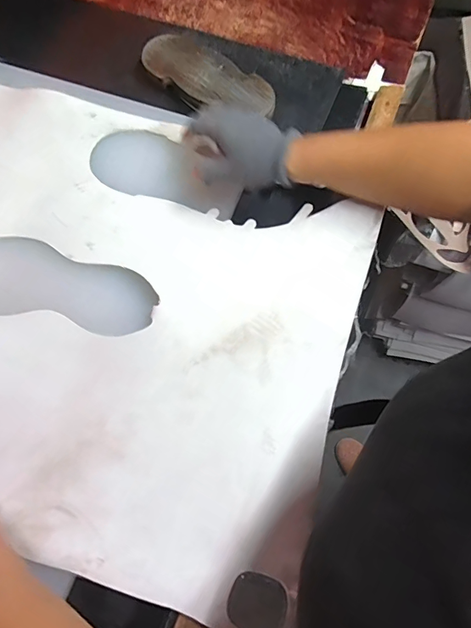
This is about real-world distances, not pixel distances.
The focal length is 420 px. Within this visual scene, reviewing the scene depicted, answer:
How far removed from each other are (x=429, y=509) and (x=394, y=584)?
3.9 centimetres

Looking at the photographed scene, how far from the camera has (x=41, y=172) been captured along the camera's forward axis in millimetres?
518

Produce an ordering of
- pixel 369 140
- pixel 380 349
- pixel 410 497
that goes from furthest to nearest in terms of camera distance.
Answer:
pixel 380 349 → pixel 369 140 → pixel 410 497

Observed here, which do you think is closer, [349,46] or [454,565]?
[454,565]

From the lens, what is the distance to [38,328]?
0.456m

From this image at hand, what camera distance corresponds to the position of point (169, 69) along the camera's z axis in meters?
0.581

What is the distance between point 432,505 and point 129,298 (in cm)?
34.1

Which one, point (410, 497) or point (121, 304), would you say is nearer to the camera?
point (410, 497)

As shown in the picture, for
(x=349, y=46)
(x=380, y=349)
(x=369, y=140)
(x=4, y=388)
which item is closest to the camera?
(x=369, y=140)

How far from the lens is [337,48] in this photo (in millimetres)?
633

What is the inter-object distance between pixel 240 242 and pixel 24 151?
0.300 metres

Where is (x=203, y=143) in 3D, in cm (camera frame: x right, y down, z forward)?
(-3.3, -17.8, 44.4)

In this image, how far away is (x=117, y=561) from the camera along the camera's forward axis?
15.12 inches

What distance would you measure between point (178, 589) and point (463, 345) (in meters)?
1.007

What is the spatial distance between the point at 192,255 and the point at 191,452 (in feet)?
0.674

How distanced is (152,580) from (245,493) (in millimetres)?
112

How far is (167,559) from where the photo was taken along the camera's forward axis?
0.386m

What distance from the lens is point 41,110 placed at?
546mm

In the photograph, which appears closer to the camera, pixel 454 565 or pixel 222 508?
pixel 454 565

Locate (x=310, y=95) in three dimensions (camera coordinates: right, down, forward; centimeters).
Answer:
(10.3, -29.8, 58.5)

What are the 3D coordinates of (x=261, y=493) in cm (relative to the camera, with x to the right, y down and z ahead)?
(2.4, 17.2, 40.5)

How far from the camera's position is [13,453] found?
0.403 m

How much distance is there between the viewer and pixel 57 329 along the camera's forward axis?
45.5 cm
